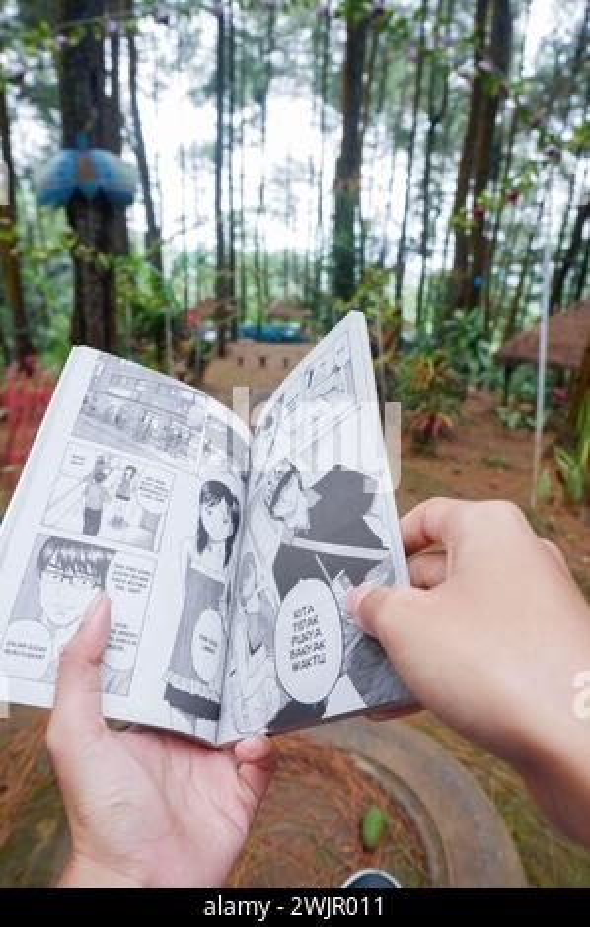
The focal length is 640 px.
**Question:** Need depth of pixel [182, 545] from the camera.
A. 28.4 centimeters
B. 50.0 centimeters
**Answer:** A

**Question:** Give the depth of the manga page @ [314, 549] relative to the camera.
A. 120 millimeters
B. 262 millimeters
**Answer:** B

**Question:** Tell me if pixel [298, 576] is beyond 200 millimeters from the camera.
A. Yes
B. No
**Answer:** A

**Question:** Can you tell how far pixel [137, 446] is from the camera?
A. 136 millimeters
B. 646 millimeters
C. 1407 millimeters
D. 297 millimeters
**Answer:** D

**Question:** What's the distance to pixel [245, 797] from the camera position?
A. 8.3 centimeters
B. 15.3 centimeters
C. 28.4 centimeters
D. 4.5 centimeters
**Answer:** C

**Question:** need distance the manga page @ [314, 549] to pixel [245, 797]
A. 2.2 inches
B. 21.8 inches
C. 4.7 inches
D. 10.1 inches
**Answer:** C

